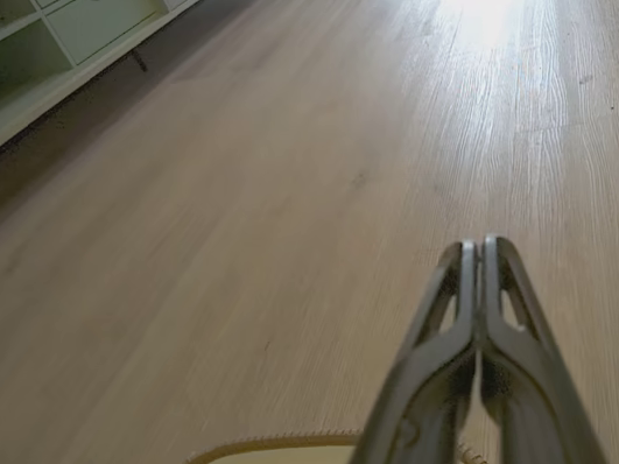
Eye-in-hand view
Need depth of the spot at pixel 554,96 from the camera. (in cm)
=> Depth: 103.3 cm.
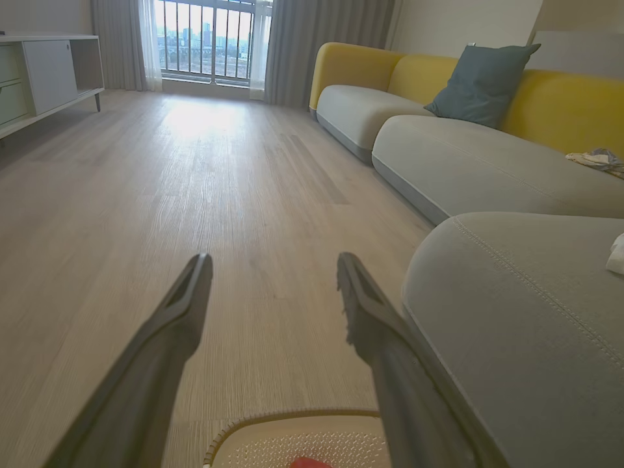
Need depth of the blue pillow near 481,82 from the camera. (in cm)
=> Depth: 167.2 cm.
